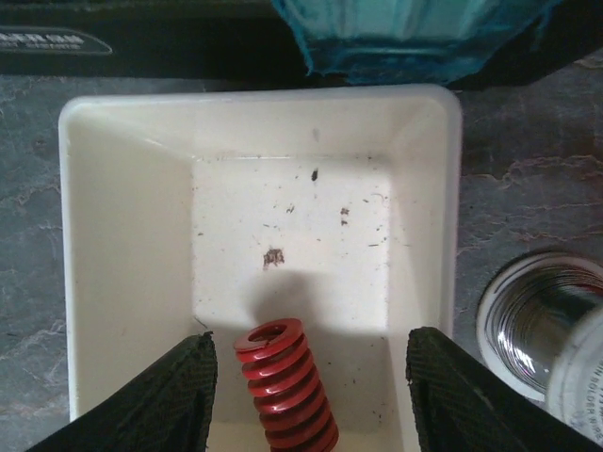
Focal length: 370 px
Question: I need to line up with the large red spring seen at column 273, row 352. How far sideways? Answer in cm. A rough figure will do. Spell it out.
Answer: one centimetre left

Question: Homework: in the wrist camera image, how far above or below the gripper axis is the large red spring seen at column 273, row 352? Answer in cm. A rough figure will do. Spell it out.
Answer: three centimetres down

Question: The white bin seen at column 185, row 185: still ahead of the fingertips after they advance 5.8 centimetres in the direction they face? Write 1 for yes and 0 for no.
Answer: 1

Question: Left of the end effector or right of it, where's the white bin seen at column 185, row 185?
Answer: left

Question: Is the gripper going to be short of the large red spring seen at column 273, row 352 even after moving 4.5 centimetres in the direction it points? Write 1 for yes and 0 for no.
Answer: 0

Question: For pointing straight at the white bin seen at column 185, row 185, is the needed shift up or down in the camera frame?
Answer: up

